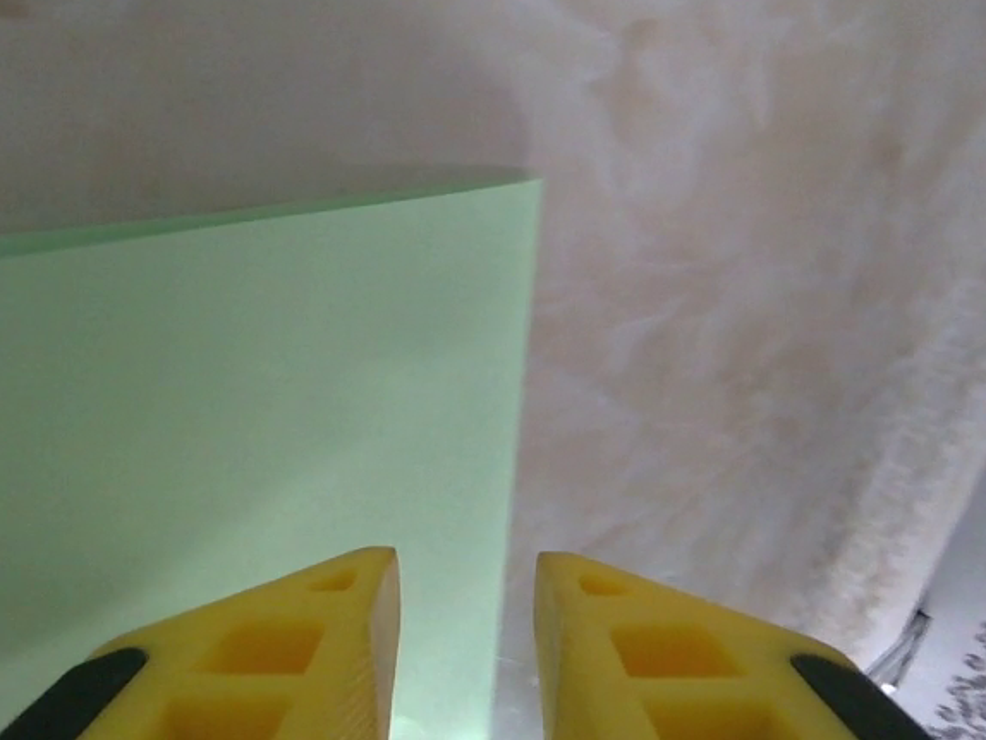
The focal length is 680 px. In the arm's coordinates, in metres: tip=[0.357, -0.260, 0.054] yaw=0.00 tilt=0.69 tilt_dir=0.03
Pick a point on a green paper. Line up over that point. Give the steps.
Green paper: at (177, 412)
Going straight down, the gripper lands at: (340, 466)
Offset right in the picture ~ -0.024 m
Offset up in the picture ~ 0.020 m
Picture right, in the arm's axes = (cos(yaw), sin(yaw)) = (cos(0.00), sin(0.00)) = (1.000, 0.000)
Picture up, in the arm's axes = (-sin(yaw), cos(yaw)) = (0.000, 1.000)
Move = offset right * picture right + offset up * picture up = -0.024 * (1.000, 0.000) + 0.020 * (0.000, 1.000) = (-0.024, 0.020) m
Target = tip + move = (0.357, -0.260) + (-0.024, 0.020) = (0.333, -0.240) m
Distance to move = sqrt((-0.024)**2 + 0.020**2) = 0.031 m
Lined up before moving (within 0.02 m)? 0.031 >= 0.02, so no
